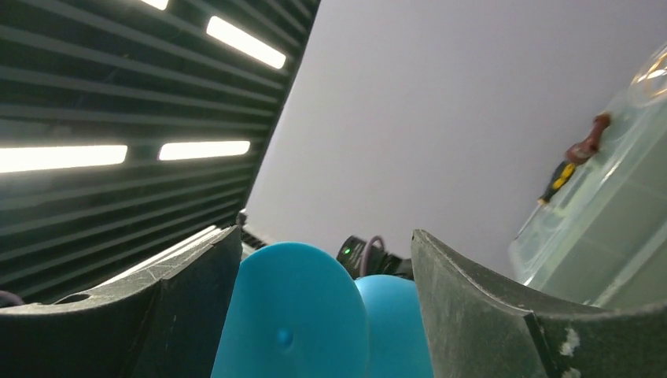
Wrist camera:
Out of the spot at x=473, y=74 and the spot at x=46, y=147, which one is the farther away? spot at x=46, y=147
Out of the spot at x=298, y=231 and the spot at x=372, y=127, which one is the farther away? spot at x=298, y=231
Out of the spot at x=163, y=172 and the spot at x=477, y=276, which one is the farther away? spot at x=163, y=172
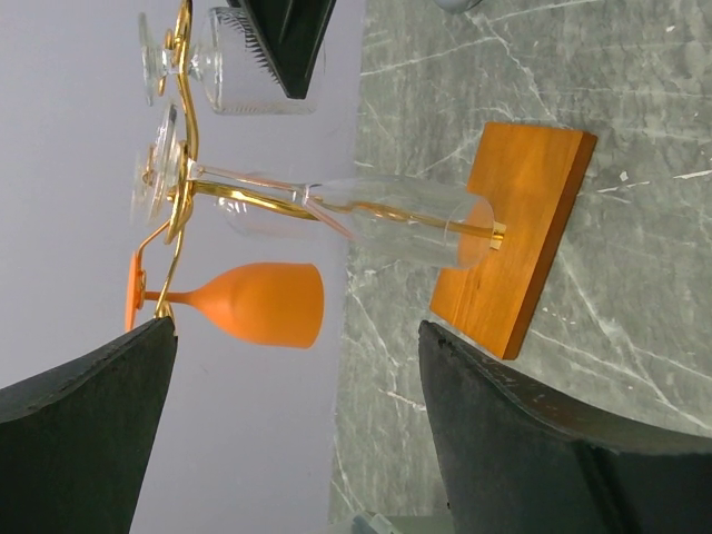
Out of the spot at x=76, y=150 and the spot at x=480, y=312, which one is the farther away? spot at x=76, y=150
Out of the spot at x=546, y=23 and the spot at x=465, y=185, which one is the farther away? spot at x=465, y=185
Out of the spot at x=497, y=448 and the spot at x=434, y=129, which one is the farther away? spot at x=434, y=129
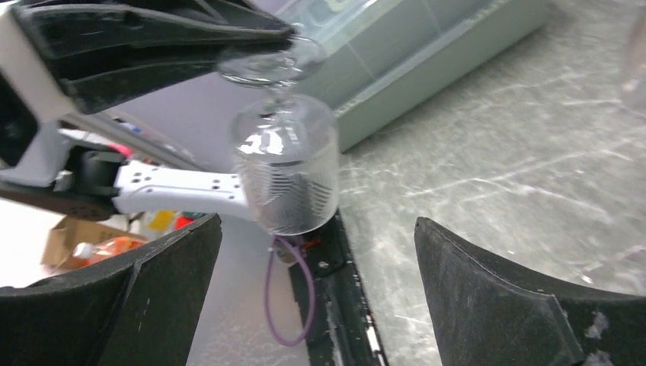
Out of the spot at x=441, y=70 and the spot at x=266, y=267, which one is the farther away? spot at x=266, y=267
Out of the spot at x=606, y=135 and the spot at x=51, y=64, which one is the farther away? spot at x=606, y=135
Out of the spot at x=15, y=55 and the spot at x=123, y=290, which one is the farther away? spot at x=15, y=55
